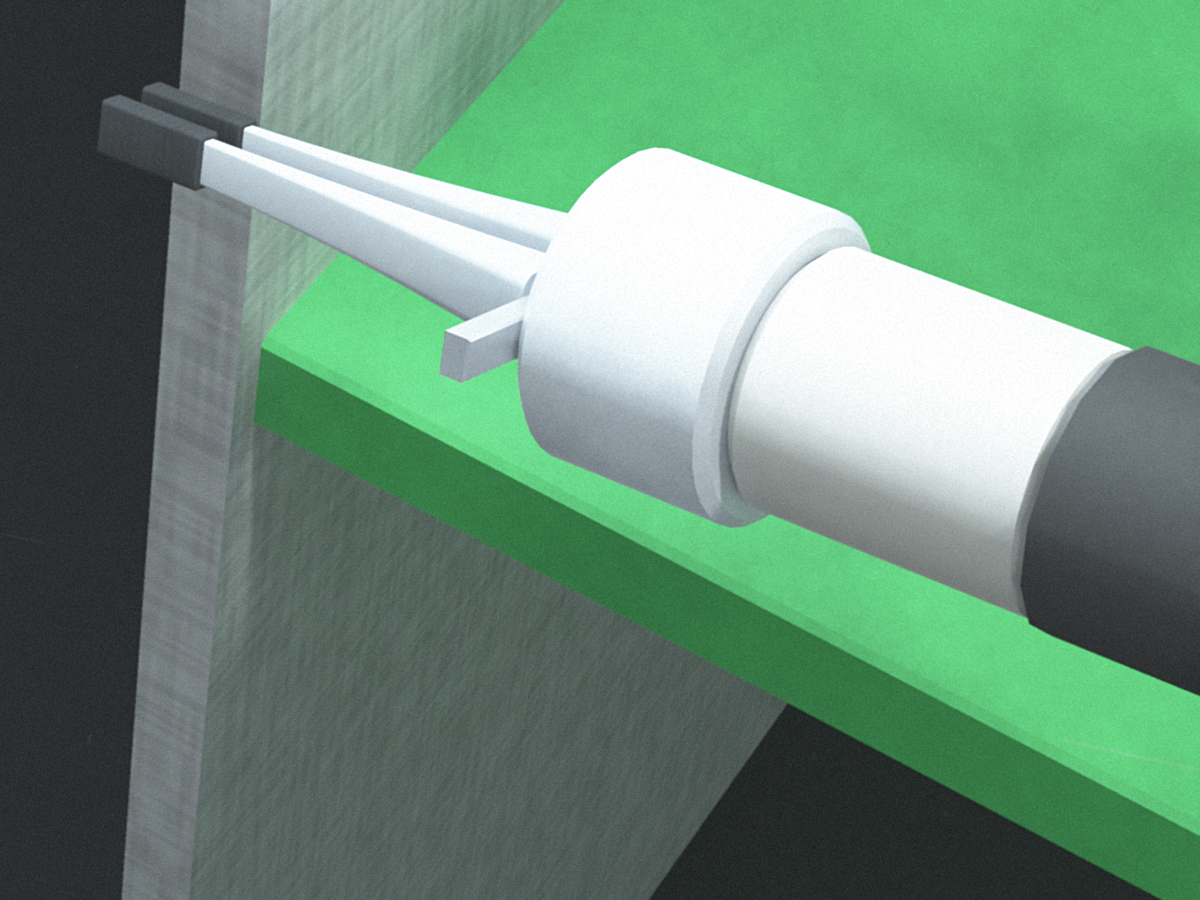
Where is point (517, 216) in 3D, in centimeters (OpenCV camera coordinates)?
(-1.6, -4.6, 84.8)

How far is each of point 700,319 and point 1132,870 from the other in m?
0.21

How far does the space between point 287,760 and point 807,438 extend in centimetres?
39.4

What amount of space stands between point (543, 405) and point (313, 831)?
0.42m

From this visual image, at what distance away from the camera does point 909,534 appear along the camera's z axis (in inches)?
30.69

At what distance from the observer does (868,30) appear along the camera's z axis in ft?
3.50

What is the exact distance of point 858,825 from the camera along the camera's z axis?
5.652 feet

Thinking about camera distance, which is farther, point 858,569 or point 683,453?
point 858,569

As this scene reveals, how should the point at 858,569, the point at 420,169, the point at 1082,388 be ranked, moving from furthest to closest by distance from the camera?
the point at 420,169
the point at 858,569
the point at 1082,388

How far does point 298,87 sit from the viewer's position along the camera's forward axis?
3.023ft

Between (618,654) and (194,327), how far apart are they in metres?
0.49

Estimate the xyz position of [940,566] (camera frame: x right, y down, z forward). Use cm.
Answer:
(6.1, 2.1, 78.1)

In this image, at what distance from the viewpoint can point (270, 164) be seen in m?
0.86

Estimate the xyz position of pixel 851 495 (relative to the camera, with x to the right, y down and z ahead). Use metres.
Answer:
(0.045, 0.008, 0.783)

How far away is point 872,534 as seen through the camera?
30.97 inches

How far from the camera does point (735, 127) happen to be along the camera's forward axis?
103.9cm

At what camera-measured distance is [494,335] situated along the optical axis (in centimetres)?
80.2

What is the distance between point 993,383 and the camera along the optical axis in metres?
0.77

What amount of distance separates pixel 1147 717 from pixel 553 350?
19.9 centimetres

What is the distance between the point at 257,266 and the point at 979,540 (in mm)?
237

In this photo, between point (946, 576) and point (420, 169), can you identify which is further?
point (420, 169)

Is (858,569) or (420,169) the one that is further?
(420,169)

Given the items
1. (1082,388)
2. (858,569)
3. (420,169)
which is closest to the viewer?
(1082,388)
